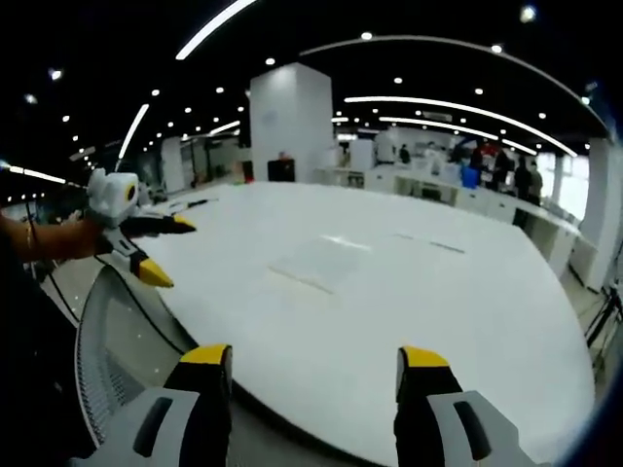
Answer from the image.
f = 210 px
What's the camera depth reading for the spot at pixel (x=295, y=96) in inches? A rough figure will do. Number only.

80

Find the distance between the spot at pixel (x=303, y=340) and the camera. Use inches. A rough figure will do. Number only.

11

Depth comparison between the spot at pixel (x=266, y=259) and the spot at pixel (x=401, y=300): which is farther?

spot at pixel (x=266, y=259)

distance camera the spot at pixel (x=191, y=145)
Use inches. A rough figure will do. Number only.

154

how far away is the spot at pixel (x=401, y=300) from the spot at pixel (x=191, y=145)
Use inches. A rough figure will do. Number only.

211

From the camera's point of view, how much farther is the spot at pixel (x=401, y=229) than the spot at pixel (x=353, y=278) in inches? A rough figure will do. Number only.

9

